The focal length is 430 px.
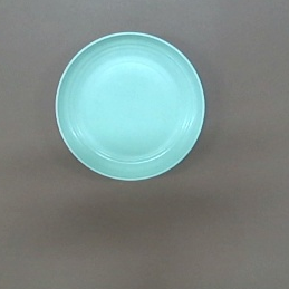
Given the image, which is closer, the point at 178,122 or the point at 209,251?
the point at 178,122

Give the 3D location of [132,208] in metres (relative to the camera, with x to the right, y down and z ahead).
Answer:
(-0.018, 0.092, 0.626)

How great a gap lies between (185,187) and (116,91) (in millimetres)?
170

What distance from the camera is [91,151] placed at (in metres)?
0.593

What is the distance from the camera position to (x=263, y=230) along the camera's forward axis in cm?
64.0

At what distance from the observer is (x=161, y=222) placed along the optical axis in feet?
2.075

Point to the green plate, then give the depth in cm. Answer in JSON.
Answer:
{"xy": [129, 105], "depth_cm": 58.6}

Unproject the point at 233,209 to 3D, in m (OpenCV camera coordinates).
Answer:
(0.129, 0.094, 0.631)

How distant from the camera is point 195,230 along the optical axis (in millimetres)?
636

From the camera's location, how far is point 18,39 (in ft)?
1.864

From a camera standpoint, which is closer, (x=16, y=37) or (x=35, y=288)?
(x=16, y=37)

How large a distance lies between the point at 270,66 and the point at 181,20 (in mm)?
136

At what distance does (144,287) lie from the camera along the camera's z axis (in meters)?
0.656

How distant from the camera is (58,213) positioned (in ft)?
2.053

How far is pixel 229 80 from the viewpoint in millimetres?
589

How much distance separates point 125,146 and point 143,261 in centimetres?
18.0

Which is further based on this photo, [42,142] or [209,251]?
[209,251]
